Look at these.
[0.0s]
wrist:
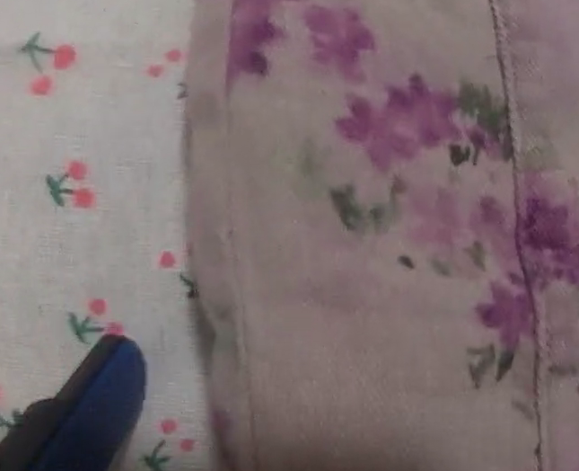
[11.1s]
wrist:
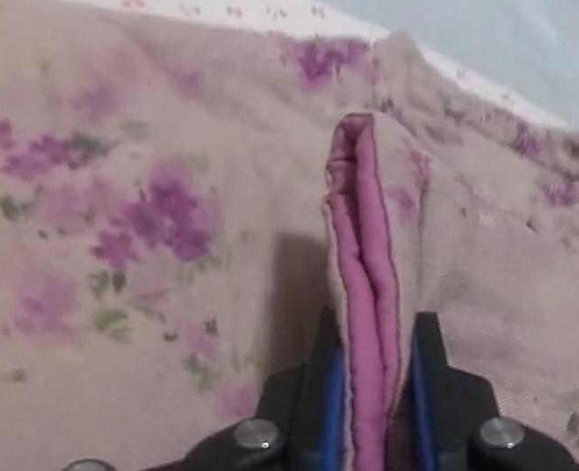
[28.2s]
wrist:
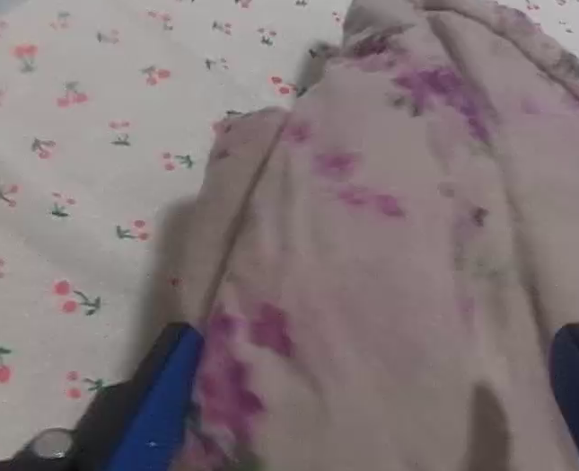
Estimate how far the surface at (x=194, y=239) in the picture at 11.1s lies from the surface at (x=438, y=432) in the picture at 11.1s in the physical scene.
The real-world distance between the surface at (x=438, y=432) in the picture at 11.1s and the surface at (x=194, y=239) in the picture at 11.1s is approximately 10.7 cm.
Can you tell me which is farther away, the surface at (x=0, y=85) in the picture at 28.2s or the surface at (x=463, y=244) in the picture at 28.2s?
Comparing the surface at (x=463, y=244) in the picture at 28.2s and the surface at (x=0, y=85) in the picture at 28.2s, the more distant object is the surface at (x=0, y=85) in the picture at 28.2s.
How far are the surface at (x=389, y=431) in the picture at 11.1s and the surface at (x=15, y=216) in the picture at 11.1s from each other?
As the crow flies, the surface at (x=389, y=431) in the picture at 11.1s to the surface at (x=15, y=216) in the picture at 11.1s is 11.6 cm.
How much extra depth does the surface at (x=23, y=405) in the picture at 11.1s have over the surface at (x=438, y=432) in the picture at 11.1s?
Behind the surface at (x=438, y=432) in the picture at 11.1s, at a greater camera distance, sits the surface at (x=23, y=405) in the picture at 11.1s, by 3.3 cm.
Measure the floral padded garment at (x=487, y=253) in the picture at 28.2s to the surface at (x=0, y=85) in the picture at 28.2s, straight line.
Going straight from the floral padded garment at (x=487, y=253) in the picture at 28.2s to the surface at (x=0, y=85) in the picture at 28.2s covers 21.0 cm.
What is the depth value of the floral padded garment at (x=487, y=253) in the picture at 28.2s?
The camera sees the floral padded garment at (x=487, y=253) in the picture at 28.2s at a depth of 14.9 cm.
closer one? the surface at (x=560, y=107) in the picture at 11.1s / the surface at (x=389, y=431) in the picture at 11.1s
From the camera's viewpoint, the closer of the surface at (x=560, y=107) in the picture at 11.1s and the surface at (x=389, y=431) in the picture at 11.1s is the surface at (x=389, y=431) in the picture at 11.1s.
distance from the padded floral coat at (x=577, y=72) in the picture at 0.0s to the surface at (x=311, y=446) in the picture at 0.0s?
The straight-line distance between the padded floral coat at (x=577, y=72) in the picture at 0.0s and the surface at (x=311, y=446) in the picture at 0.0s is 9.3 cm.
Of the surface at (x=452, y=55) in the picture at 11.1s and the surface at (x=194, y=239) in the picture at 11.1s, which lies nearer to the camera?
Of the surface at (x=452, y=55) in the picture at 11.1s and the surface at (x=194, y=239) in the picture at 11.1s, the shallower in depth is the surface at (x=194, y=239) in the picture at 11.1s.
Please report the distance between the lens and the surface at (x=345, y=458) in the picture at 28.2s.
Looking through the camera, the surface at (x=345, y=458) in the picture at 28.2s is about 11.1 cm away.
